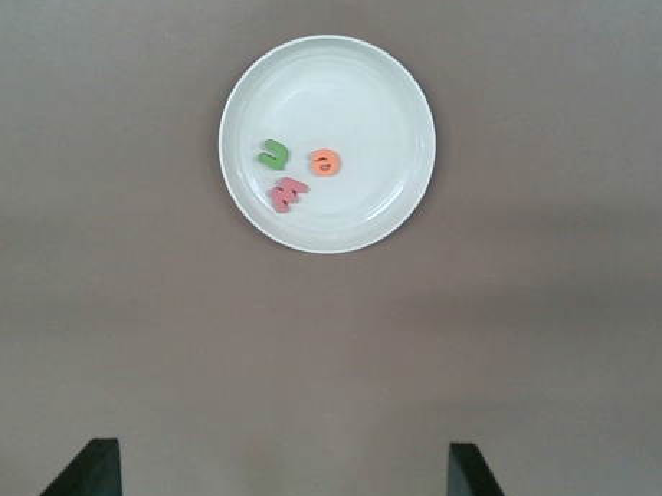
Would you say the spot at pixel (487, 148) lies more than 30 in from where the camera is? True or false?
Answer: False.
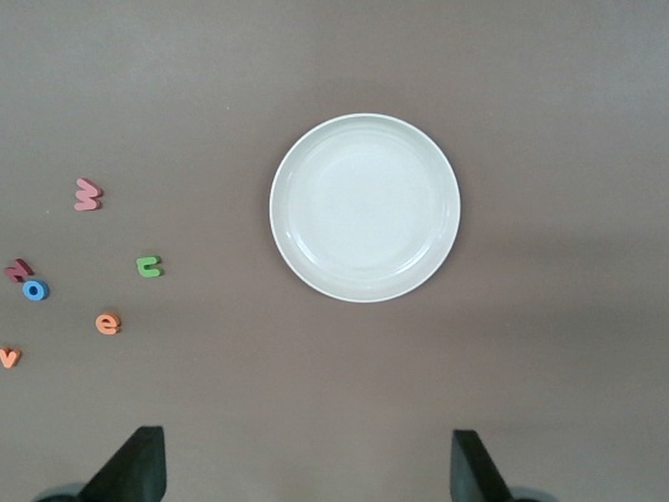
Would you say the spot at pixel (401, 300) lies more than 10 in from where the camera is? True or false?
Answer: True.
